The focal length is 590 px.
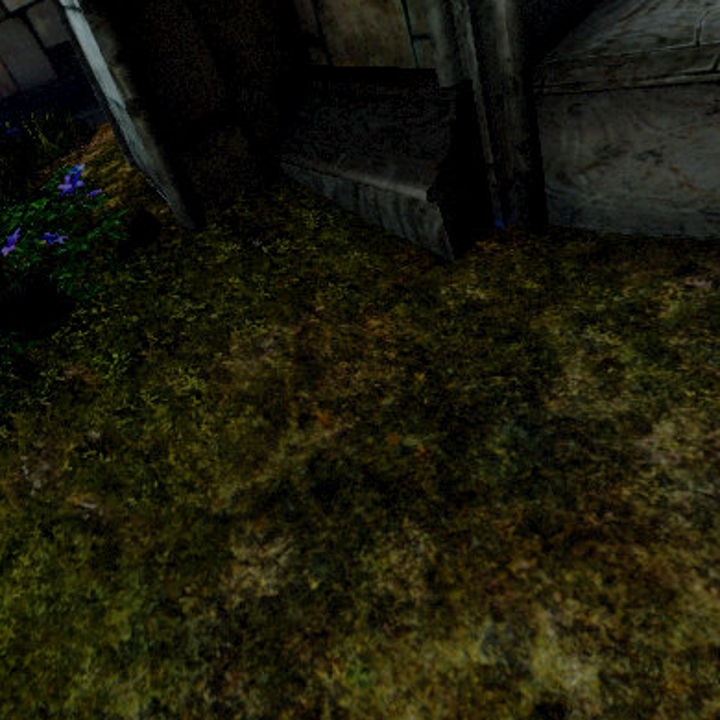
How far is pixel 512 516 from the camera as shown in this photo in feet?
4.47

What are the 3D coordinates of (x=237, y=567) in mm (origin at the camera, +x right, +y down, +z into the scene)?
(-297, 483, 1403)

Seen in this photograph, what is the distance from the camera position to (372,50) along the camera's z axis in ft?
6.76

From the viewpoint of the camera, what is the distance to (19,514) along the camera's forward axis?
5.15ft

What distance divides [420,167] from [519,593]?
1225 millimetres

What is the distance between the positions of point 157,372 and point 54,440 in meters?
0.37

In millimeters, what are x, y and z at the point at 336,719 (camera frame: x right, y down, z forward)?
(-52, 665, 1160)

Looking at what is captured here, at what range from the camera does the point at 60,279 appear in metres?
2.04

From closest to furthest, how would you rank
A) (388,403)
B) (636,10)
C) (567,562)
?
(567,562) < (388,403) < (636,10)

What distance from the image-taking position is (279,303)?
1985mm

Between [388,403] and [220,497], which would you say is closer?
[220,497]

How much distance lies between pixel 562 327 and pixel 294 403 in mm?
784

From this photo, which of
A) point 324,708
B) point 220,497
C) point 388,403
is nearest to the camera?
point 324,708

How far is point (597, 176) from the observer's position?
184 cm

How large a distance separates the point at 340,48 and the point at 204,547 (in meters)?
1.82

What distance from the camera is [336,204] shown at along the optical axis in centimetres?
235

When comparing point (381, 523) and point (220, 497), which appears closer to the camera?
point (381, 523)

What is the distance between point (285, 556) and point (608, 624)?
667mm

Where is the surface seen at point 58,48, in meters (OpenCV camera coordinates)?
(-2.21, -2.28, 3.94)

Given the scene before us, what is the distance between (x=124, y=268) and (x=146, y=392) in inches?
22.0

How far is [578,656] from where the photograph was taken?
1.15 metres

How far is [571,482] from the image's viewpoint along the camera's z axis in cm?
139

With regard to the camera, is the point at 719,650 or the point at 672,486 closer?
the point at 719,650
